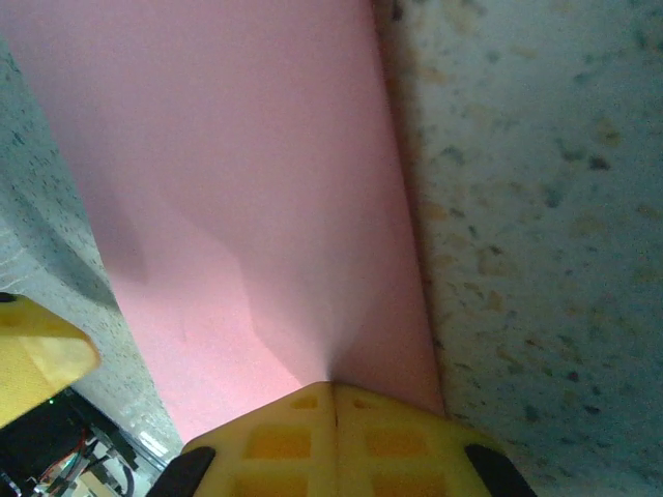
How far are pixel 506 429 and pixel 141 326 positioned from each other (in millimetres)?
128

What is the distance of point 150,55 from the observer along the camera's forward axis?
6.7 cm

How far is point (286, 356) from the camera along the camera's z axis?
3.71 inches

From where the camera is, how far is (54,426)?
0.406m

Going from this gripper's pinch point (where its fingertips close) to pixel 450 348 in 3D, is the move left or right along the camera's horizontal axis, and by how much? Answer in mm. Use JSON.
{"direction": "right", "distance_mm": 17}

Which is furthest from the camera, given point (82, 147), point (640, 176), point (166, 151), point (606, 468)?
point (82, 147)

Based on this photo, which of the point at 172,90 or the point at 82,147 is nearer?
the point at 172,90

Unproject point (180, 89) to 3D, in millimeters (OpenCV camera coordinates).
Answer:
(-26, -27, 68)

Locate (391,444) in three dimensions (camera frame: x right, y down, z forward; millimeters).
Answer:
(10, 34, 72)

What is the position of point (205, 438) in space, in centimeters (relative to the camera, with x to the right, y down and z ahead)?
(-2.1, 3.1, 6.7)

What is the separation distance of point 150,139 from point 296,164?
0.038 meters

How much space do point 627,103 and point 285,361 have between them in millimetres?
81

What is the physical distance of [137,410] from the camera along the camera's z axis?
0.856ft

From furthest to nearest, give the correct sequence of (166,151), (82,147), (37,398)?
(37,398) → (82,147) → (166,151)

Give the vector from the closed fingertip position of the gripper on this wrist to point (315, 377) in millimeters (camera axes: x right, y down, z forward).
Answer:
(-5, -7, -2)

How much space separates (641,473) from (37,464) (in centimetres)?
49.8

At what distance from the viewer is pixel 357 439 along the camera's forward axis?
0.216 feet

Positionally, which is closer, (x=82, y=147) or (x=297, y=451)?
(x=297, y=451)

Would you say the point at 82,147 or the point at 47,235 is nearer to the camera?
the point at 82,147

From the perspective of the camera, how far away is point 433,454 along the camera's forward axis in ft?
0.203

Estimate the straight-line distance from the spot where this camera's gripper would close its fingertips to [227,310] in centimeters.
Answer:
3.5

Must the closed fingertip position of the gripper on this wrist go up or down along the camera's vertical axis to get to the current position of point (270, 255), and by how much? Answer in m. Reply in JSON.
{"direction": "up", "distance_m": 0.034}

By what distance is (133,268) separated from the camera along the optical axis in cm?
12.4

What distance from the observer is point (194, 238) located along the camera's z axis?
3.61 inches

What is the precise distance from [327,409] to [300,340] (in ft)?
0.053

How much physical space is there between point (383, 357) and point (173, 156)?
0.056 m

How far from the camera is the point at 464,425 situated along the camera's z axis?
72 millimetres
